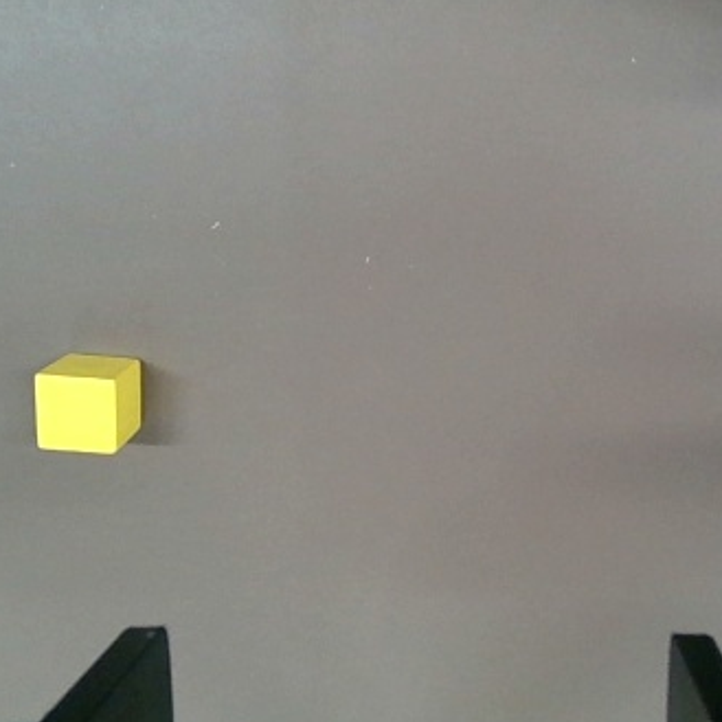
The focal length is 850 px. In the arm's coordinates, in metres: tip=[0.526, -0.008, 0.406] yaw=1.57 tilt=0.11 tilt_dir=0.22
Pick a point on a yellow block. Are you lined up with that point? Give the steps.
Yellow block: at (86, 396)
Going straight down, the gripper lands at: (445, 297)
Error right in the picture ≈ -0.222 m
Error up in the picture ≈ -0.051 m
Picture right, in the arm's axes = (cos(yaw), sin(yaw)) = (cos(1.57), sin(1.57)) = (0.001, 1.000)
Picture up, in the arm's axes = (-sin(yaw), cos(yaw)) = (-1.000, 0.001)
Move = error right × picture right + error up × picture up = -0.222 × (0.001, 1.000) + (-0.051) × (-1.000, 0.001) = (0.051, -0.222) m
Goal = tip + move = (0.526, -0.008) + (0.051, -0.222) = (0.577, -0.230) m
Distance to move = √(0.051² + (-0.222)²) = 0.228 m
Lined up (within 0.02 m)? 0.228 ≥ 0.02, so no
